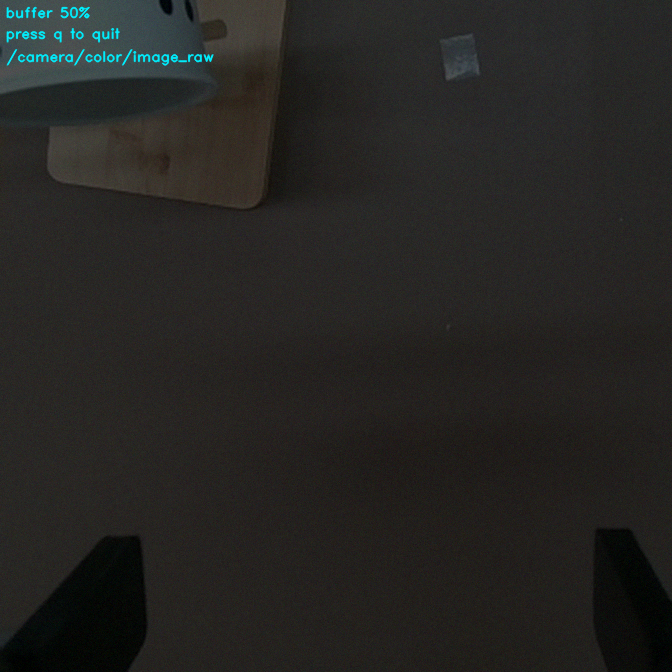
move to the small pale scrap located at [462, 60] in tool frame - Right: 3.8 centimetres, up: 17.0 centimetres, forward: 39.2 centimetres.
